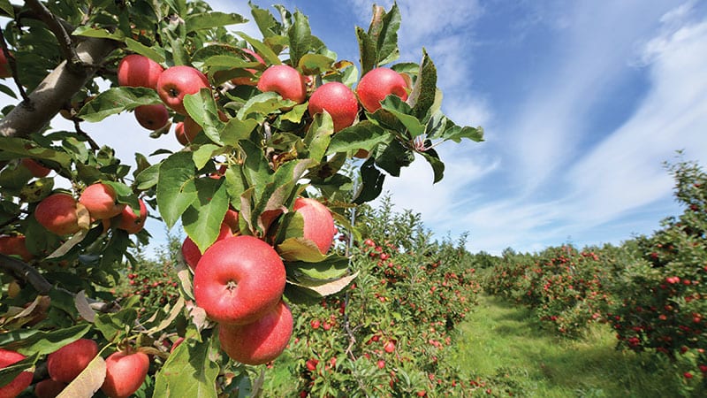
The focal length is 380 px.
Does the ripe red apple at pixel (239, 279) measure less than 200mm from side to side?
Yep.
What's the z-distance of the green leaf at pixel (117, 102) from the camera, in mm?
442
How long is the green leaf at pixel (117, 102), measured along its longest visible side, in mm?
96
What's the distance from my viewpoint to the ripe red apple at pixel (239, 279), in mm?
301
